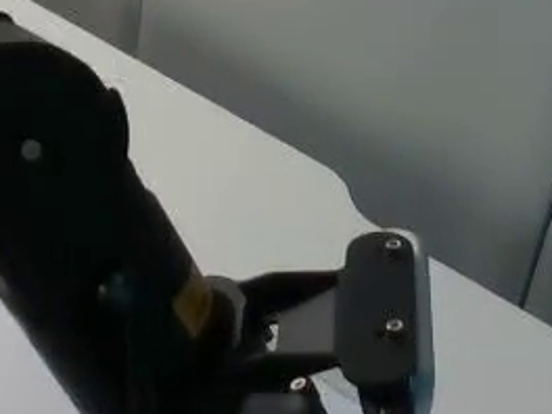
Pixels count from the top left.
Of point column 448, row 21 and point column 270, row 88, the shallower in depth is point column 448, row 21.
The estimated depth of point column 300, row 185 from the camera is 898 millimetres.
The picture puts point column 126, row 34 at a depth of 1074 millimetres.
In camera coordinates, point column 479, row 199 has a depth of 891 millimetres.
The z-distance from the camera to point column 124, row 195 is 360 millimetres.
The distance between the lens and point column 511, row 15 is 811 millimetres.
